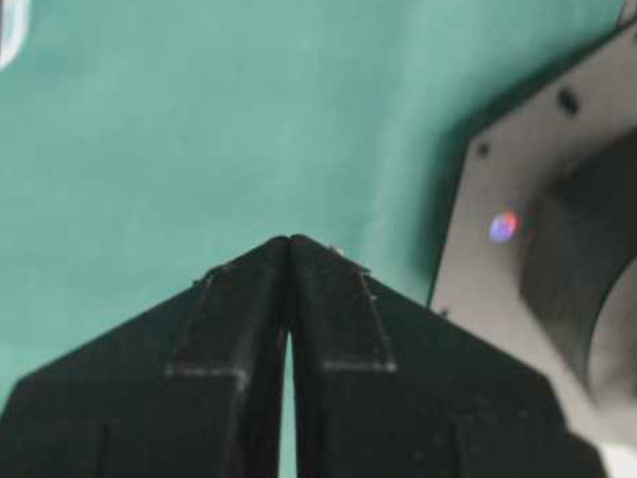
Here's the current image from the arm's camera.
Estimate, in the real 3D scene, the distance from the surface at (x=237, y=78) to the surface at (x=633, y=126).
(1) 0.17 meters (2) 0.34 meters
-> 1
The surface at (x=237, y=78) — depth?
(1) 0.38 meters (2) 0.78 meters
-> 1
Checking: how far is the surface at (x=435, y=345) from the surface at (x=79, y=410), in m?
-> 0.04 meters.
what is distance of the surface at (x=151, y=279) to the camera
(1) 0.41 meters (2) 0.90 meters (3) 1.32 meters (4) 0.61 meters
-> 1
